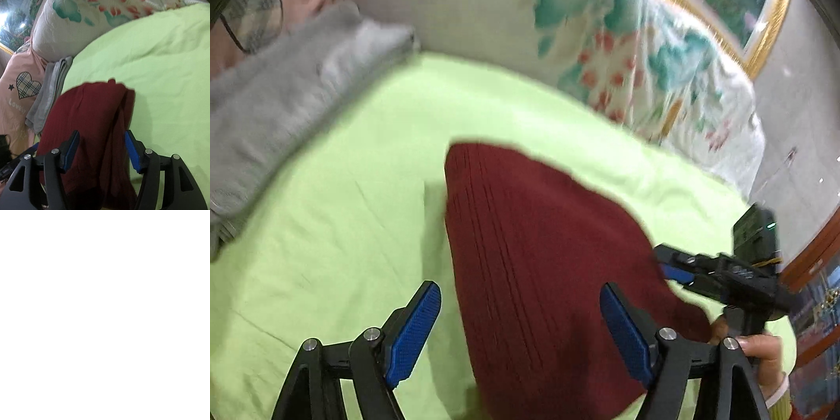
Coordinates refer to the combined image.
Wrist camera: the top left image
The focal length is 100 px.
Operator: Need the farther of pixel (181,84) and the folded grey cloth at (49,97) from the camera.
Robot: The folded grey cloth at (49,97).
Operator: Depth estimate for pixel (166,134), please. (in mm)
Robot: Approximately 114 millimetres.
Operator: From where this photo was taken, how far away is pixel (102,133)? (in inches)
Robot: Approximately 5.1 inches.
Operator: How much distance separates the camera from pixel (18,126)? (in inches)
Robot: Approximately 16.8 inches.
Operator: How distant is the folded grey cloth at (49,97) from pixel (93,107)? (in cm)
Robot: Approximately 42.1 centimetres.
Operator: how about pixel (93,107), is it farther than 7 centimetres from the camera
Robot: Yes.
